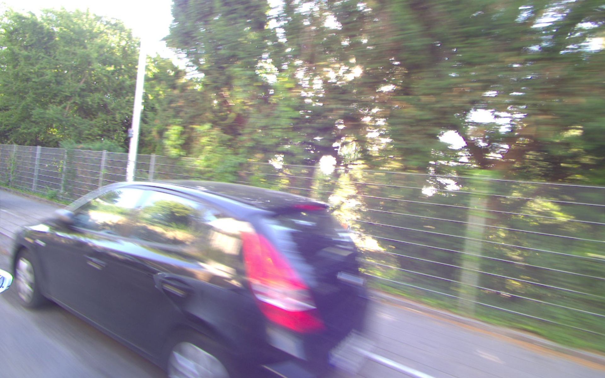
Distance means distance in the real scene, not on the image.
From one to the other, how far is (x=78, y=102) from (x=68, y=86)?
0.80 meters

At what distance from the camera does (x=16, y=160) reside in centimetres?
1331

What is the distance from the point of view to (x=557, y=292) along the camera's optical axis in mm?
4229

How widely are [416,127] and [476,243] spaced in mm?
1804

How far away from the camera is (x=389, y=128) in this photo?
482 cm

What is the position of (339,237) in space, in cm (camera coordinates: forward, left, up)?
(278, -32, -35)

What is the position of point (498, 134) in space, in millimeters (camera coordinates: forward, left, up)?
(4151, -2596, 808)

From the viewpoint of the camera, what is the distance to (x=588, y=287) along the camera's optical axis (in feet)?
12.1

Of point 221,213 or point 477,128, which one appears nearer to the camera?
point 221,213

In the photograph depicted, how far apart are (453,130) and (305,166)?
255 cm

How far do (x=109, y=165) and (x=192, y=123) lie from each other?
537cm

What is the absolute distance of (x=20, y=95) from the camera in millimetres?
14649

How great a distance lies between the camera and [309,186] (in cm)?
696

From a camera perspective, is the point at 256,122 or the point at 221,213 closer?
the point at 221,213

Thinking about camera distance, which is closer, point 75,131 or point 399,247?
point 399,247

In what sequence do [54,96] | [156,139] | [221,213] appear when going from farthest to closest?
[54,96] → [156,139] → [221,213]

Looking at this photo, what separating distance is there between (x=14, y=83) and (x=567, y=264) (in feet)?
60.6

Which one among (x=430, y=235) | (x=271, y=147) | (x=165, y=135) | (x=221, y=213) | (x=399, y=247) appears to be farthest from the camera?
(x=165, y=135)

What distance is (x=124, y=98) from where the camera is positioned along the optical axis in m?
15.1

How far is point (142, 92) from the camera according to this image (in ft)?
26.0

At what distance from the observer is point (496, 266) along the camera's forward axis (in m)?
4.42

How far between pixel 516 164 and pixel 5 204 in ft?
44.1

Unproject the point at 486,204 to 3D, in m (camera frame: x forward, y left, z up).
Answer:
(4.23, -2.49, -0.10)
